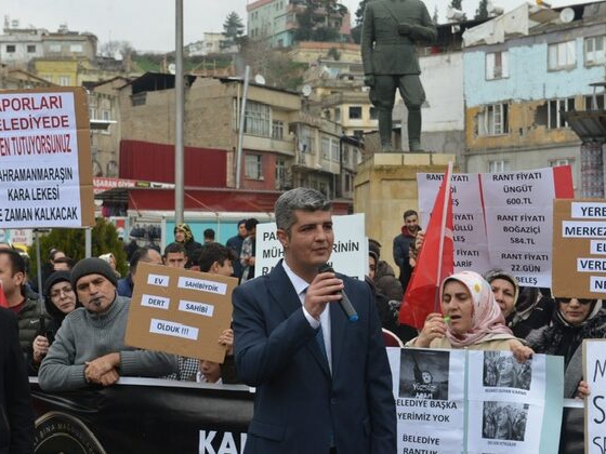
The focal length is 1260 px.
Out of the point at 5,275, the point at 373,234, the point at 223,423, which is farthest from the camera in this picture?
the point at 373,234

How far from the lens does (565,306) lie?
6665 millimetres

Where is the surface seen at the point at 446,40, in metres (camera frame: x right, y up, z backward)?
(7.72, 10.05, -68.16)

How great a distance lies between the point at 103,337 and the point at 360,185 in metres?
11.5

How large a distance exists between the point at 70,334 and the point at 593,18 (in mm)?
55092

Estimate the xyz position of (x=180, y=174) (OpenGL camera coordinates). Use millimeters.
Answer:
(-1908, 815, -19619)

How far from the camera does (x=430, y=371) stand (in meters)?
6.22

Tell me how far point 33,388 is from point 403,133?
184 ft

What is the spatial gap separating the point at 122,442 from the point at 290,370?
8.62 feet

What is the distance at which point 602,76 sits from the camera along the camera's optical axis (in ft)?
190

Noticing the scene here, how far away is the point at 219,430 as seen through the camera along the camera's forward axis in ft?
21.9

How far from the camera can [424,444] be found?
618cm

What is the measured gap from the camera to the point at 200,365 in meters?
6.94

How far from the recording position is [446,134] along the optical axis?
209 ft

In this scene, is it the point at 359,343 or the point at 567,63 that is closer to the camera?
the point at 359,343

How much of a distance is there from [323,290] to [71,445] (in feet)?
10.6

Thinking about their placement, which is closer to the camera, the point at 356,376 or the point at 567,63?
the point at 356,376

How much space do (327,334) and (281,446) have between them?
438 millimetres

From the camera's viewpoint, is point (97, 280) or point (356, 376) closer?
point (356, 376)

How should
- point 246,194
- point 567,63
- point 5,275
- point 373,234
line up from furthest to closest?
point 567,63
point 246,194
point 373,234
point 5,275

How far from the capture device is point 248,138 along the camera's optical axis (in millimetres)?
70406

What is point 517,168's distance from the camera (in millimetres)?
61285

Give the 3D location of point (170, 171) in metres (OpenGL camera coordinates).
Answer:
(-6.73, 2.83, -64.11)
